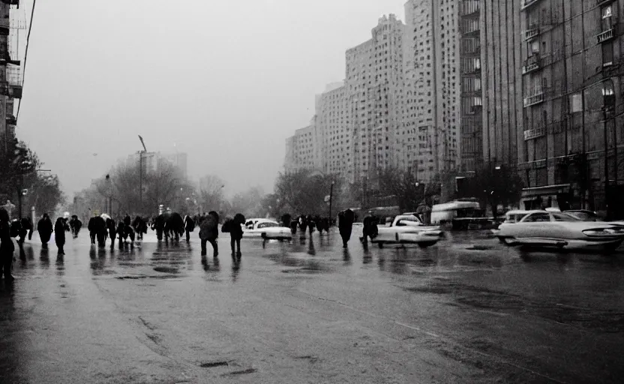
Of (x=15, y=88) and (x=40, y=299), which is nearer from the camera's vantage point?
(x=40, y=299)

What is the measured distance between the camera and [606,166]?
122 feet

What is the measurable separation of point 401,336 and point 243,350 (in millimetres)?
1729

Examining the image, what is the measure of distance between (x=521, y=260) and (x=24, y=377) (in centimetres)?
1543

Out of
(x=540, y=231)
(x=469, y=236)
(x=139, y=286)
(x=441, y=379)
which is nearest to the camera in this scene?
(x=441, y=379)

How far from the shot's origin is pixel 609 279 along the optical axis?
12.8 meters

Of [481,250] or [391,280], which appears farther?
[481,250]

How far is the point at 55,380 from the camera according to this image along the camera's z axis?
17.0 feet

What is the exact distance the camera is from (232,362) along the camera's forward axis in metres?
5.78

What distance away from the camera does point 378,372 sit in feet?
17.6

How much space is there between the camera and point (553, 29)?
55.3 m

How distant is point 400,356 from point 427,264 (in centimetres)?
1183

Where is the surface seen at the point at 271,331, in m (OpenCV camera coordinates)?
(-0.46, 1.56, 7.35)

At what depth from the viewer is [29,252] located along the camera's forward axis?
24.9 meters

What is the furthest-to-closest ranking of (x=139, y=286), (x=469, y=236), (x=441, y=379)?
(x=469, y=236)
(x=139, y=286)
(x=441, y=379)

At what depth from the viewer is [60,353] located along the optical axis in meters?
6.21

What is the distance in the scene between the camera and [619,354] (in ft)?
19.5

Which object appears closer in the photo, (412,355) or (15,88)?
(412,355)

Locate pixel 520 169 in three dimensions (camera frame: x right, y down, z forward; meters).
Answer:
(19.63, -2.09, 61.81)

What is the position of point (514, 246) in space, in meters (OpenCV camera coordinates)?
(7.65, 2.05, 24.70)

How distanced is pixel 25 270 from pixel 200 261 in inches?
192

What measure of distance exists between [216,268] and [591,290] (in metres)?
8.96

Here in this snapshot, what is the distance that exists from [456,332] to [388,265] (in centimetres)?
1008
